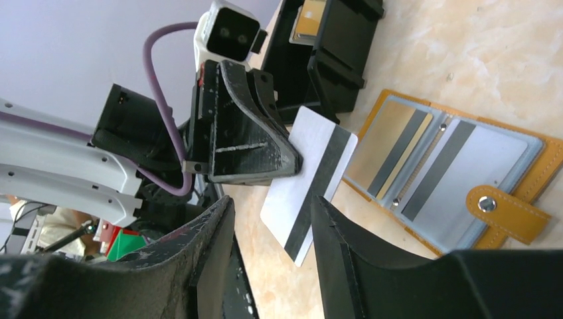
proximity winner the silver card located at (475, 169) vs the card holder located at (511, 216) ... the card holder
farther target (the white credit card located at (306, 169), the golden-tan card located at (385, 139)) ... the golden-tan card
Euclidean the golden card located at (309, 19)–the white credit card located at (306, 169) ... 25.9 cm
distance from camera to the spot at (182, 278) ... 6.7 cm
